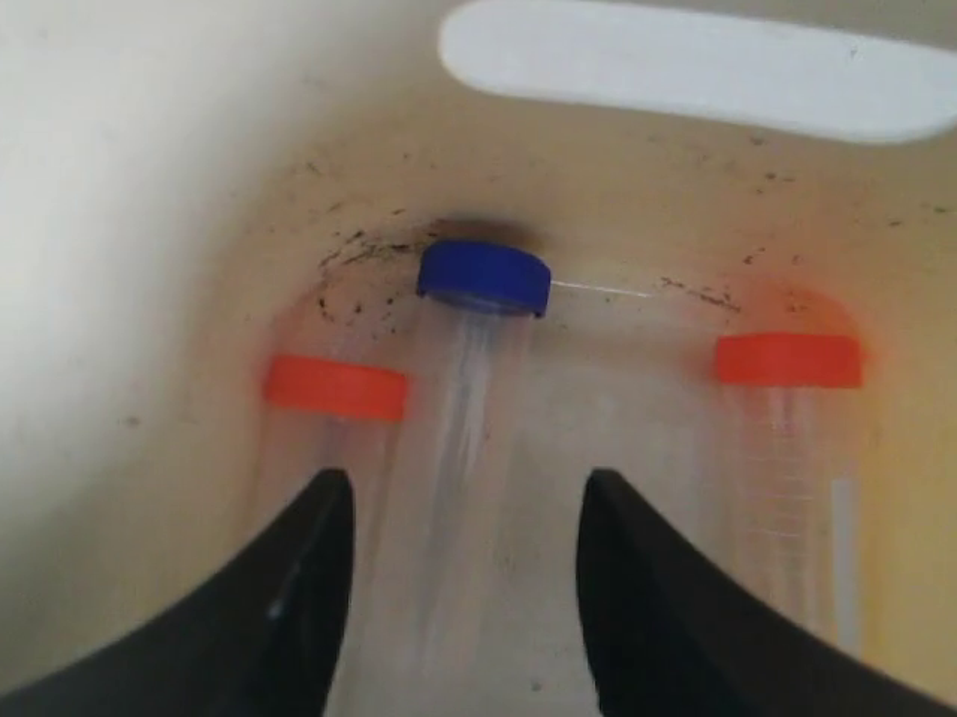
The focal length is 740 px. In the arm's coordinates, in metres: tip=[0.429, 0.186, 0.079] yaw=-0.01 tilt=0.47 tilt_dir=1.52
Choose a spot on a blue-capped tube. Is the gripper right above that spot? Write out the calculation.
Blue-capped tube: at (465, 375)
Spot straight below the gripper: (462, 480)
Offset right in the picture ~ 0.000 m
Offset up in the picture ~ 0.028 m
Picture right, in the arm's axes = (cos(yaw), sin(yaw)) = (cos(-0.01), sin(-0.01)) = (1.000, -0.010)
Picture up, in the arm's axes = (-sin(yaw), cos(yaw)) = (0.010, 1.000)
Move = offset right * picture right + offset up * picture up = 0.000 * (1.000, -0.010) + 0.028 * (0.010, 1.000) = (0.000, 0.028) m
Goal = tip + move = (0.429, 0.186) + (0.000, 0.028) = (0.429, 0.214) m
Distance to move = sqrt(0.000**2 + 0.028**2) = 0.028 m
Lined up (within 0.02 m)? 0.028 >= 0.02, so no
